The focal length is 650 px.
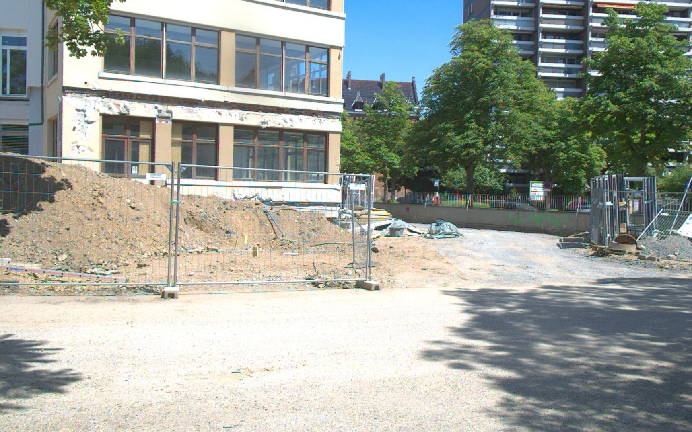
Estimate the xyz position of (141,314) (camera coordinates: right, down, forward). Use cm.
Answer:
(-273, 125, 881)

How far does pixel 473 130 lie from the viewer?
41.1 metres

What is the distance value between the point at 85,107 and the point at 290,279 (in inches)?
733

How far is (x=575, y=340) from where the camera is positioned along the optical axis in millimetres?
7495

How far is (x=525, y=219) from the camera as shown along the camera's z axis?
3450 cm

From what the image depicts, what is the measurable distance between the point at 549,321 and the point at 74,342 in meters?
5.95

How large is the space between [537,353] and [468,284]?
19.5 feet

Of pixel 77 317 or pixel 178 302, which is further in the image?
pixel 178 302

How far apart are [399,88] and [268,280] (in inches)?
1661

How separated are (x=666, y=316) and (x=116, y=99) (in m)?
24.6

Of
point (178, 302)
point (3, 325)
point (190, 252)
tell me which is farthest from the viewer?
point (190, 252)

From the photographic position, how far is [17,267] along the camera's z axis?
1118 centimetres

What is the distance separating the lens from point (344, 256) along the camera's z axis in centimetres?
1732

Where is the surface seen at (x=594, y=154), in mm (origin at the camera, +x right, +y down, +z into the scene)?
(22017, -5157, 56916)

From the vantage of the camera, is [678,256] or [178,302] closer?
[178,302]

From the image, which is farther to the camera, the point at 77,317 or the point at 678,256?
the point at 678,256

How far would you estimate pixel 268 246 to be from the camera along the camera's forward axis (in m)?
19.3

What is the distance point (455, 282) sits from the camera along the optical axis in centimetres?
1282

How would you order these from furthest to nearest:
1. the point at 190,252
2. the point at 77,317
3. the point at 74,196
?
the point at 190,252, the point at 74,196, the point at 77,317

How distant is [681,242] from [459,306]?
13.8 m

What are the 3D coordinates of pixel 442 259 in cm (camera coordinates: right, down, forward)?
(267, 114, 1785)

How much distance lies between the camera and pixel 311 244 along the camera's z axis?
801 inches

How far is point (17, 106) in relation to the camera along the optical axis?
32227 mm
